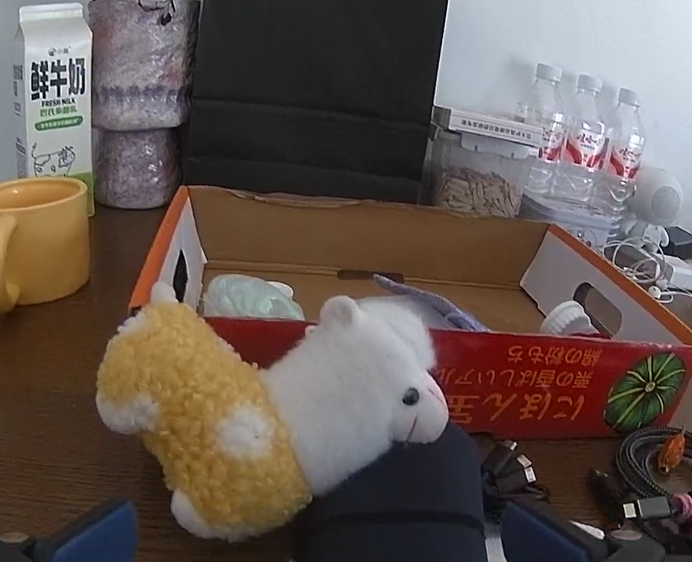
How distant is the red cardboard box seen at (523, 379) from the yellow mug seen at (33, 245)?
About 333 millimetres.
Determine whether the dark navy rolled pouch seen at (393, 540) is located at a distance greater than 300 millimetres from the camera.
No
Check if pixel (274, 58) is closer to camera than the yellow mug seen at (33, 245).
No
